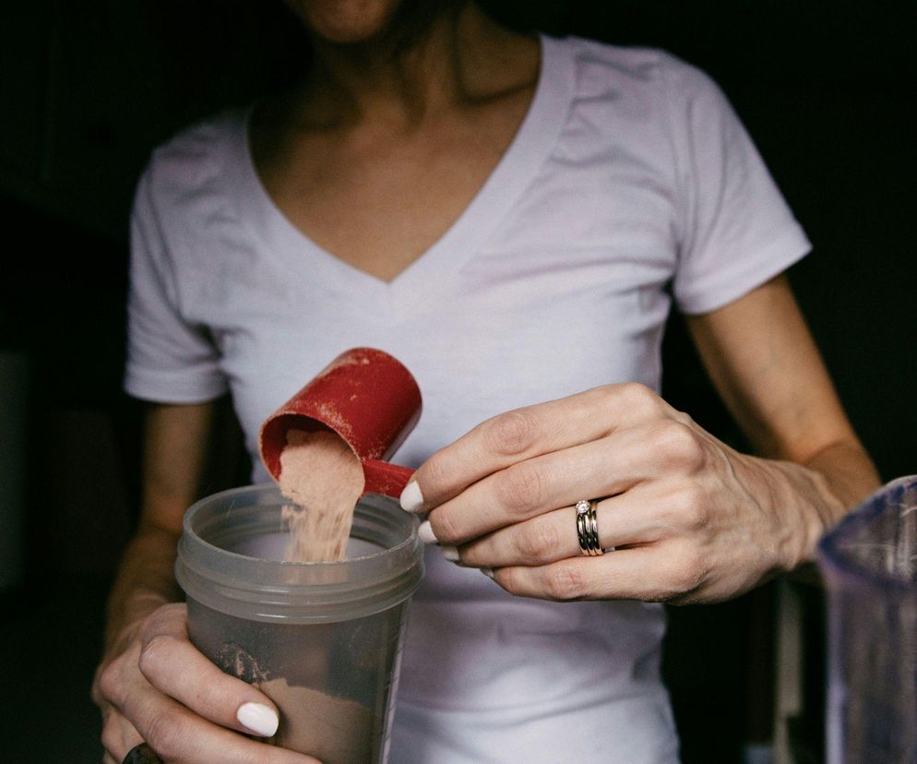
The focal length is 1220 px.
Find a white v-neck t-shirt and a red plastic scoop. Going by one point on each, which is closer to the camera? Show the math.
White v-neck t-shirt: at (480, 352), depth ≈ 65.7 cm
Red plastic scoop: at (352, 414), depth ≈ 52.8 cm
Compare the depths: 52.8 < 65.7
Closer to the camera: red plastic scoop
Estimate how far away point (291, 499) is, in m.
0.56
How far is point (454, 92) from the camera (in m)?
0.72
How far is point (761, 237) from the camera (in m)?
0.69
